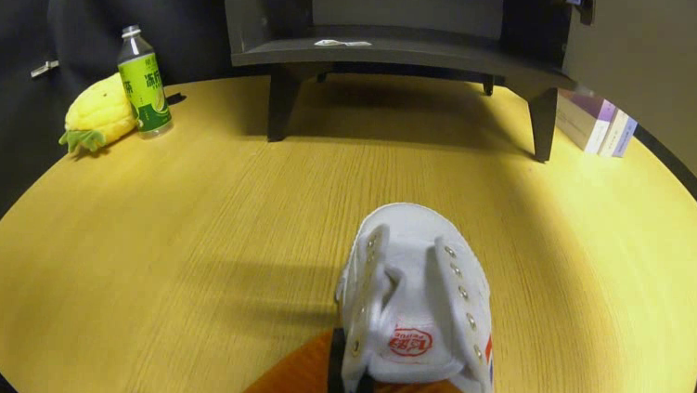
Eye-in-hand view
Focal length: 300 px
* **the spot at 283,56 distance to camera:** 29 cm
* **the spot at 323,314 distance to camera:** 19 cm
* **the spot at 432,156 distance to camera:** 35 cm
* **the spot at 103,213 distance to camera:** 27 cm
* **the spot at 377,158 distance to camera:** 34 cm
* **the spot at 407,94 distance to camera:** 52 cm
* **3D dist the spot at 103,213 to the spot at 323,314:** 29 cm
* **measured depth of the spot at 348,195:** 29 cm
